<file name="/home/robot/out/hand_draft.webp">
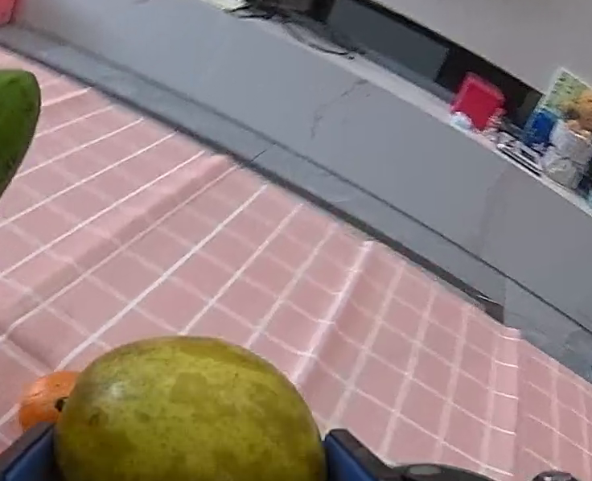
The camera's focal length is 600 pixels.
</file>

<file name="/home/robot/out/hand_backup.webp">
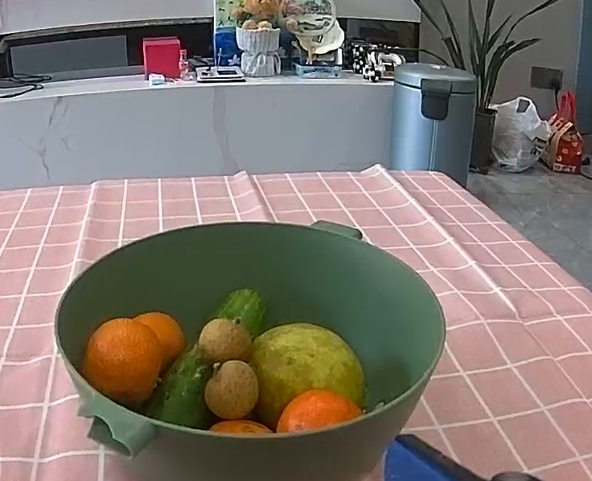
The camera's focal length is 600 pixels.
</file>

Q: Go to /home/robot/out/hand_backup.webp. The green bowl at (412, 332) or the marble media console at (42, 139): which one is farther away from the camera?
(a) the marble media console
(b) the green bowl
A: a
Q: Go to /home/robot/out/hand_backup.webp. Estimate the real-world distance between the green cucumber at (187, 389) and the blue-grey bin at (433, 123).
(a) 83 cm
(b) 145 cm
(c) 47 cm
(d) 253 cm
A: b
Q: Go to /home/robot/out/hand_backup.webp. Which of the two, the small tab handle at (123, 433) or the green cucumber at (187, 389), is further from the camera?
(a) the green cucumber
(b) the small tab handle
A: a
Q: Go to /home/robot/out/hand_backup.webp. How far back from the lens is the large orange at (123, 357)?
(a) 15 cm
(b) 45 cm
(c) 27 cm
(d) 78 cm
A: c
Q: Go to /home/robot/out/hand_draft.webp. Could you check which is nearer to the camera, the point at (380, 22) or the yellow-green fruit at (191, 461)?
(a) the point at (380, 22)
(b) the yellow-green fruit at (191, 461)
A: b
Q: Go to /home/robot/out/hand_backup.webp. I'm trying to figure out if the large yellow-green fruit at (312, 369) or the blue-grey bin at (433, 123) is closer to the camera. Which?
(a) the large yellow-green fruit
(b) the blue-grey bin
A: a
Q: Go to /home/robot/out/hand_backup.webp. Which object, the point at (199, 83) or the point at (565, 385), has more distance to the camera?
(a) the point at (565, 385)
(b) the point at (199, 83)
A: b
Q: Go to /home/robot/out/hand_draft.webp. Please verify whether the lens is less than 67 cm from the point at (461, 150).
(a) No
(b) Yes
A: a
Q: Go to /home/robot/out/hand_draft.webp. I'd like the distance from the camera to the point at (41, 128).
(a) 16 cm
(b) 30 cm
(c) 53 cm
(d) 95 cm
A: c
